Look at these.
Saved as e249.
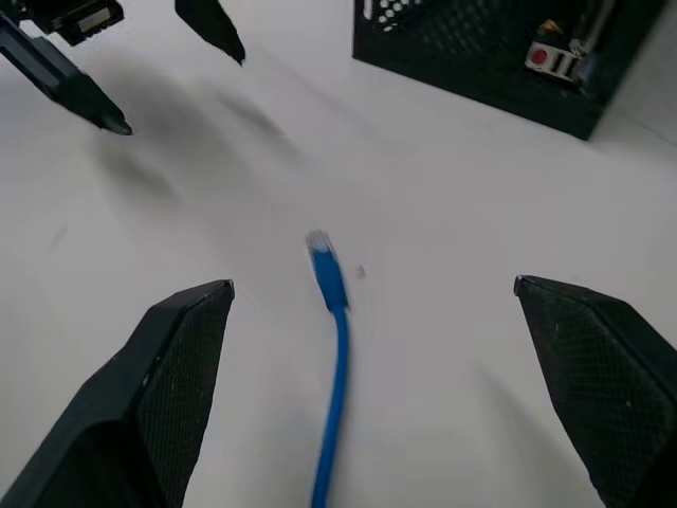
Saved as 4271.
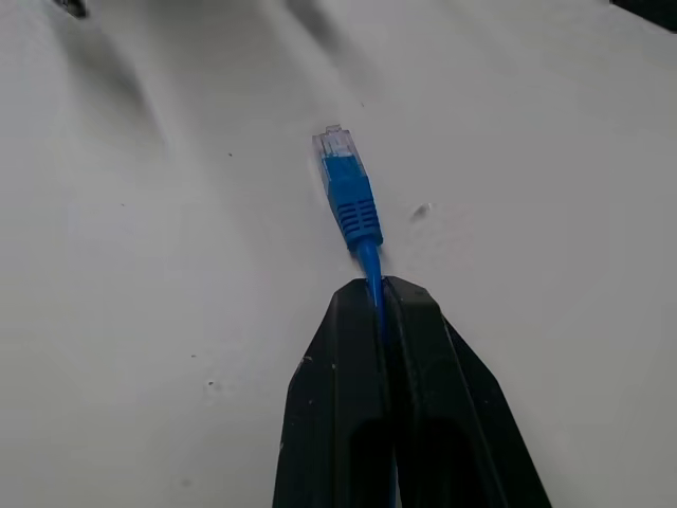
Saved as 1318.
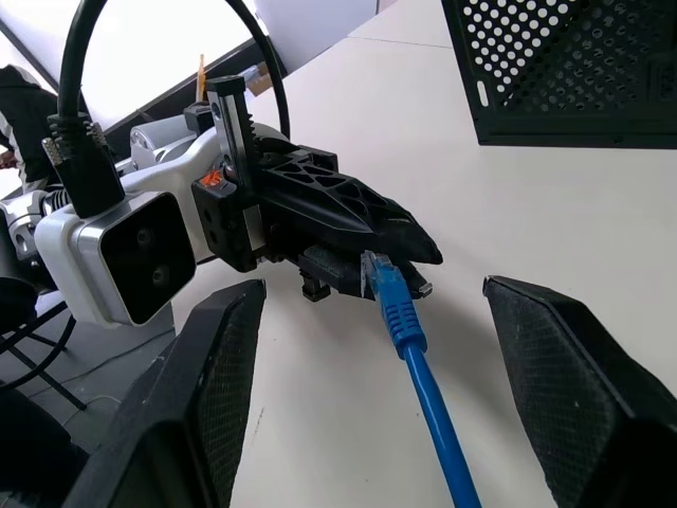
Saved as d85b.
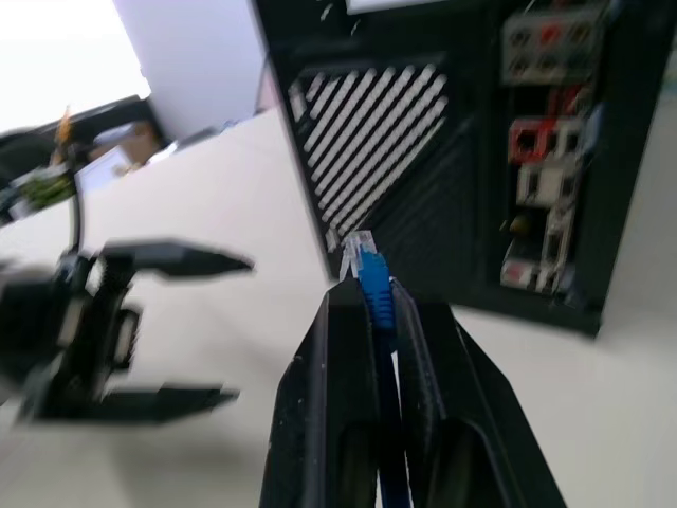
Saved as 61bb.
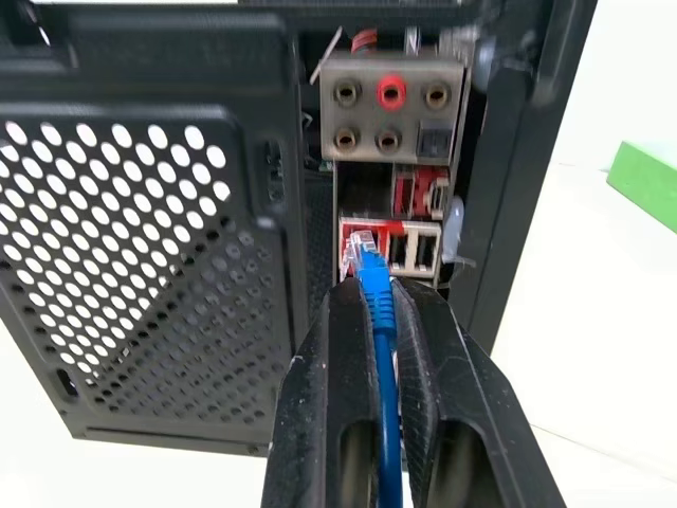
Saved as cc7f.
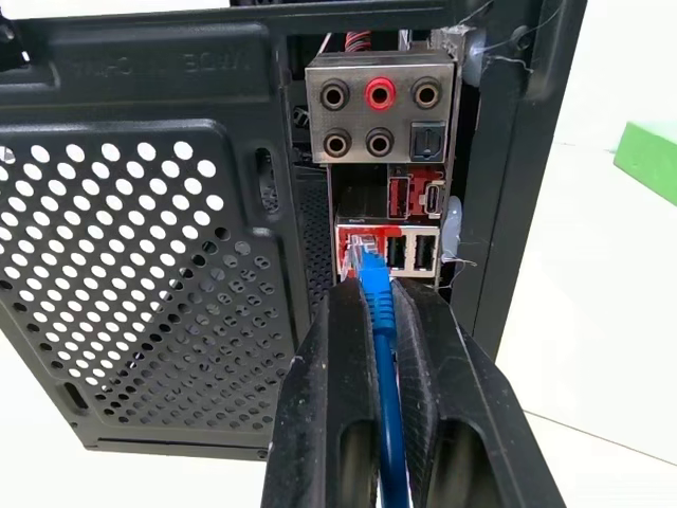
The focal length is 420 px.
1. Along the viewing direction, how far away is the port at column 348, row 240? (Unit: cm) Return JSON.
{"answer_cm": 13}
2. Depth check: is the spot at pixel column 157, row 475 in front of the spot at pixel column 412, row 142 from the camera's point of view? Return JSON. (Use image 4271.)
{"answer": true}
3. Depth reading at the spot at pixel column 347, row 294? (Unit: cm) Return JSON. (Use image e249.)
{"answer_cm": 19}
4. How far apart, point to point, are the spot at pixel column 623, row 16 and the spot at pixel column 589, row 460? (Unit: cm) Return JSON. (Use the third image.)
{"answer_cm": 23}
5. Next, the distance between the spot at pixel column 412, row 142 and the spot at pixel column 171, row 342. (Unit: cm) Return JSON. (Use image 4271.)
{"answer_cm": 10}
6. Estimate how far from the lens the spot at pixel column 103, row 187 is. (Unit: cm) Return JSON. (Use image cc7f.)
{"answer_cm": 12}
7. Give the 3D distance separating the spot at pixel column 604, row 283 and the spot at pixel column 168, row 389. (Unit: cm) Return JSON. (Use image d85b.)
{"answer_cm": 23}
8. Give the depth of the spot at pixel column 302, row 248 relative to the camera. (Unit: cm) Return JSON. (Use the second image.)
{"answer_cm": 12}
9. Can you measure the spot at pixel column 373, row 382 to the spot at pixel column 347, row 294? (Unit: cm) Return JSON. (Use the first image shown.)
{"answer_cm": 4}
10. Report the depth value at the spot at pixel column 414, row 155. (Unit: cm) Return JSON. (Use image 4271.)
{"answer_cm": 14}
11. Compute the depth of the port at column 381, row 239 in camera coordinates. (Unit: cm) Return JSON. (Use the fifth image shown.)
{"answer_cm": 13}
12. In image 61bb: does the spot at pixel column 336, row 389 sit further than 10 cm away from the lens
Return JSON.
{"answer": false}
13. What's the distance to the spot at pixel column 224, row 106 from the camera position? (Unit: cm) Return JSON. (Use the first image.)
{"answer_cm": 28}
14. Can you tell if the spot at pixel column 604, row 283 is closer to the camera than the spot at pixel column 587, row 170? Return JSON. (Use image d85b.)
{"answer": false}
